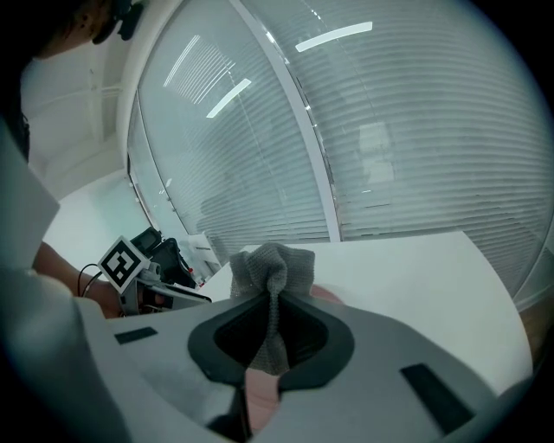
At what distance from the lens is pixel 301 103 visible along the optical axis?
25.3 centimetres

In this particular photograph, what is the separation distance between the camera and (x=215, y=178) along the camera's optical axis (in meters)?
0.522

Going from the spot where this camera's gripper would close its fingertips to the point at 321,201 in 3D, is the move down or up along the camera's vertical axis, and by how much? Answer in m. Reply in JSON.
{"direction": "up", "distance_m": 0.117}

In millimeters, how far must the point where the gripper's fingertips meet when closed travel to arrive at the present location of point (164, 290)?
176

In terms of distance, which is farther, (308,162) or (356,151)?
(308,162)

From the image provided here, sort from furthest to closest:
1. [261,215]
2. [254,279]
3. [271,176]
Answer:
1. [261,215]
2. [271,176]
3. [254,279]

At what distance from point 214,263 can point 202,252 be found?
127mm

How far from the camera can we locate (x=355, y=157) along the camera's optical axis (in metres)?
0.274

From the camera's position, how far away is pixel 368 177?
281 mm

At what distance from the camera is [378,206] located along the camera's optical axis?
0.978ft

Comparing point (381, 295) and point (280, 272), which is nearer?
point (280, 272)

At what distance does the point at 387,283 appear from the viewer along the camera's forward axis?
7.61 inches

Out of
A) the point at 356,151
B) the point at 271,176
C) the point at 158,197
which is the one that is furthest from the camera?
the point at 158,197

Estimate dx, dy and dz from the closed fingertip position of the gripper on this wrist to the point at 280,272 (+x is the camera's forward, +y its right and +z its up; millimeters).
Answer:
(3, 9, 11)

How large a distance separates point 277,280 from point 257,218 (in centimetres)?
43.8

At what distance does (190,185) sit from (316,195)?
0.654 meters

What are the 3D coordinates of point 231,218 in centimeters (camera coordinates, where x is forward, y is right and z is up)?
(59.9, -21.8, 2.4)

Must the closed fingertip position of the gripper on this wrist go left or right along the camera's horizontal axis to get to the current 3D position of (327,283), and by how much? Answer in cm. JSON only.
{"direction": "right", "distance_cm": 11.5}

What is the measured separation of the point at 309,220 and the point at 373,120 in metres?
0.333

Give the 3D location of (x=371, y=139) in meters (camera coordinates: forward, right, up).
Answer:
(0.235, 0.220, 0.196)

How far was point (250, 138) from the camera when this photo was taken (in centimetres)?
37.1

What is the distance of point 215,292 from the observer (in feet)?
1.162

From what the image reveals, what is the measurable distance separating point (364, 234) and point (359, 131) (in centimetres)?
28.1

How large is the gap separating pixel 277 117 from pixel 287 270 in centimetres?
39.0

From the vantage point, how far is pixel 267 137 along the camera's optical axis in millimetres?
349

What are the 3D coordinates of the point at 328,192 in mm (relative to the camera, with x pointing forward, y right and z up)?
(336, 138, 84)

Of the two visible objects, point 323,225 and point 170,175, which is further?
point 170,175
